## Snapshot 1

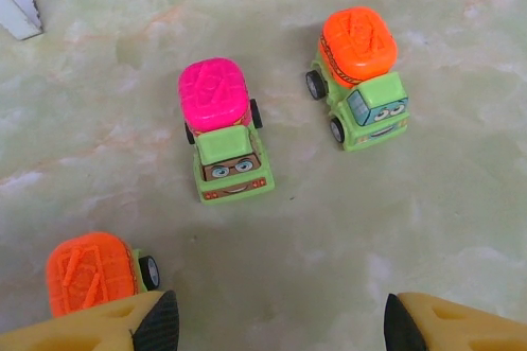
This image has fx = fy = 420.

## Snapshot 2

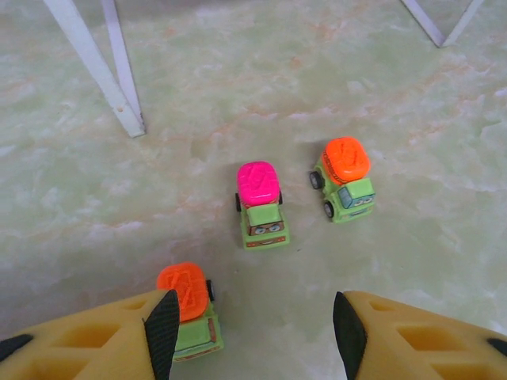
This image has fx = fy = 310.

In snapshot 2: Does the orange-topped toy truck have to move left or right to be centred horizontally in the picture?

Left.

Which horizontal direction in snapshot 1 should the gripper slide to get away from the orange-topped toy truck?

Right.

